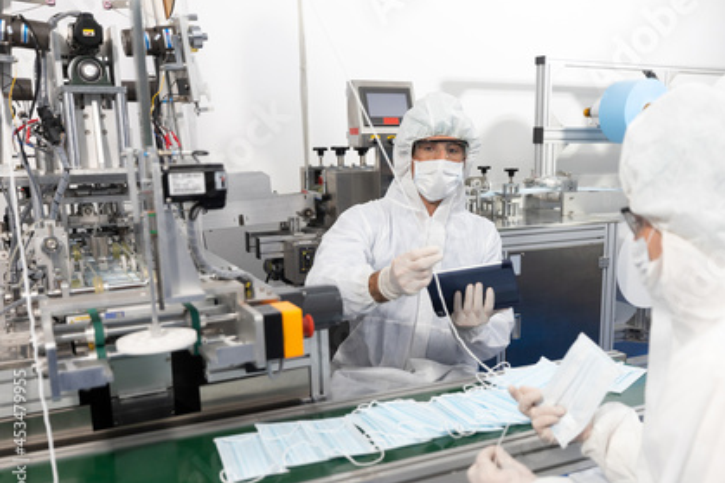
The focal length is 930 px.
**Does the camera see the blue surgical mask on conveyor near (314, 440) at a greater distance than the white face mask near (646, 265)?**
Yes

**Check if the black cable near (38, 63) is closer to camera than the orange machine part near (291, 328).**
No

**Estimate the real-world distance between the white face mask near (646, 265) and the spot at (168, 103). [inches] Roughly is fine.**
My estimate is 46 in.

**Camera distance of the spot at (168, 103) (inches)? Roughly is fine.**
It's roughly 79 in from the lens.

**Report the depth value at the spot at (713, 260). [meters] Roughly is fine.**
1.23 m, roughly.

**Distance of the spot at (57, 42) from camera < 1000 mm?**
No

